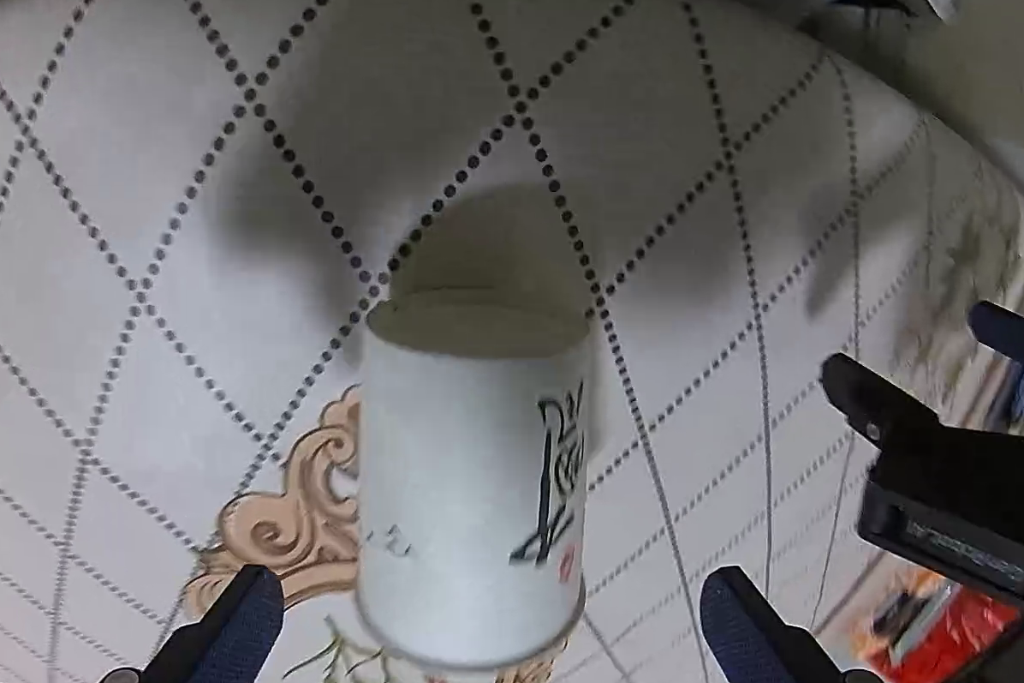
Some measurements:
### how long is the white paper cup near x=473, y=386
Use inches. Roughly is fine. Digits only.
4

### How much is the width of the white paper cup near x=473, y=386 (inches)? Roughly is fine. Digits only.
2

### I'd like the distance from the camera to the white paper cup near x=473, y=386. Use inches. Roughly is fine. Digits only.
4

